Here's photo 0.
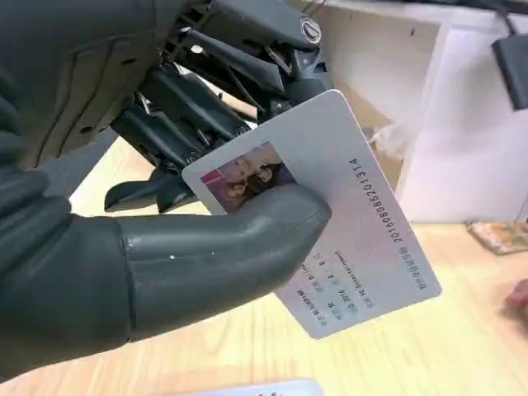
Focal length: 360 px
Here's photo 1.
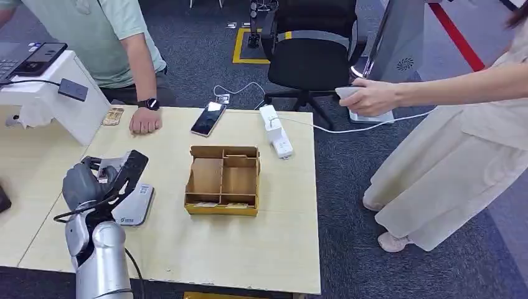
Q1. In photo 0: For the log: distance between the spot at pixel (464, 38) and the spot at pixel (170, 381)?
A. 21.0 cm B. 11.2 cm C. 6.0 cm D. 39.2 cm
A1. D. 39.2 cm

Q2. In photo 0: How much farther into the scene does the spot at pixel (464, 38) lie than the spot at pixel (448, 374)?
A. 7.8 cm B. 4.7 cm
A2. A. 7.8 cm

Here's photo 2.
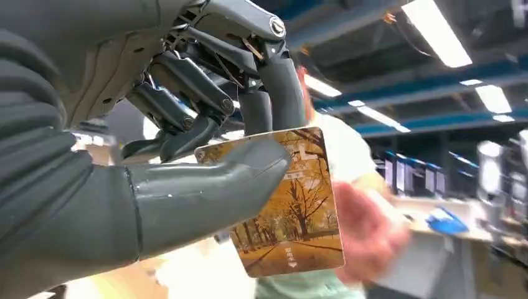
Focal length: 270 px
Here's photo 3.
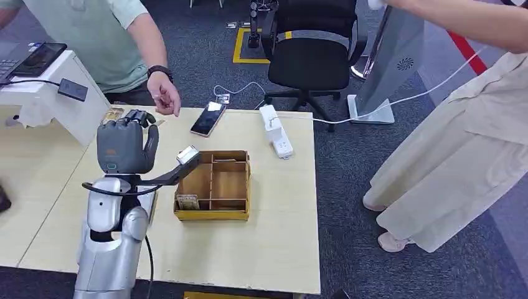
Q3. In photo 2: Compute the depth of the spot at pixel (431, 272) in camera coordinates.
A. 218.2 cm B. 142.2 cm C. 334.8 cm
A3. A. 218.2 cm

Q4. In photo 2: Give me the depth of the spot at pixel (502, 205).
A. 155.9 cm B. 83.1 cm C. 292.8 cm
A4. A. 155.9 cm

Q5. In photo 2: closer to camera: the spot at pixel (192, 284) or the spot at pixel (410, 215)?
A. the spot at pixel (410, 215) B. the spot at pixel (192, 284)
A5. B. the spot at pixel (192, 284)

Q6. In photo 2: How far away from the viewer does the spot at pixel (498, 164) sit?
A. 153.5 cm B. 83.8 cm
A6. A. 153.5 cm

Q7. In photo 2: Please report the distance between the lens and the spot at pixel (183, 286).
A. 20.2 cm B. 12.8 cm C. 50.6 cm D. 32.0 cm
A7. C. 50.6 cm

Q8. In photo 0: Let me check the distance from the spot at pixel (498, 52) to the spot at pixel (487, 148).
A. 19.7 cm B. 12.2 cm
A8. B. 12.2 cm

